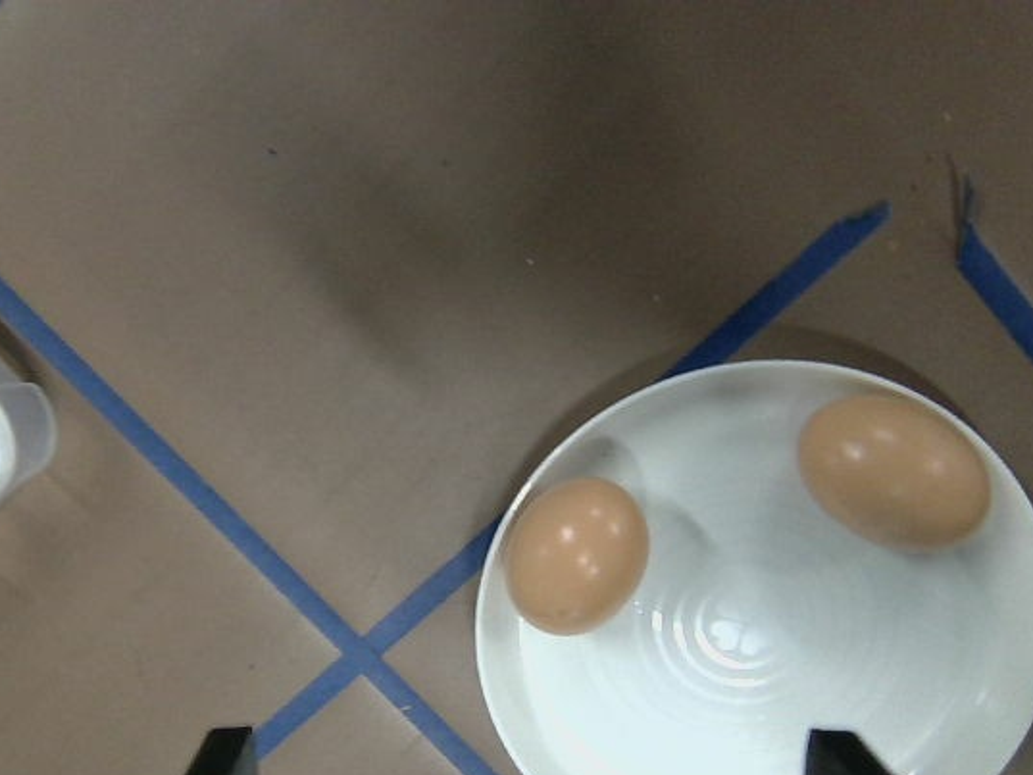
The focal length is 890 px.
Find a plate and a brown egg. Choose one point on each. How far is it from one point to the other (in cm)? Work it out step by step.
Plate: at (770, 625), depth ≈ 30.2 cm
Brown egg: at (578, 543), depth ≈ 26.7 cm
Offset in the image plane ≈ 7.7 cm
Depth offset = 30.2 - 26.7 = 3.5 cm
Straight-line distance = √(offset in the image plane² + depth offset²) = √(7.7² + 3.5²) = 8.5 cm
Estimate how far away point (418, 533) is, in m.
0.31
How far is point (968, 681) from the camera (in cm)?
30.0
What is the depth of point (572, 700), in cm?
31.4
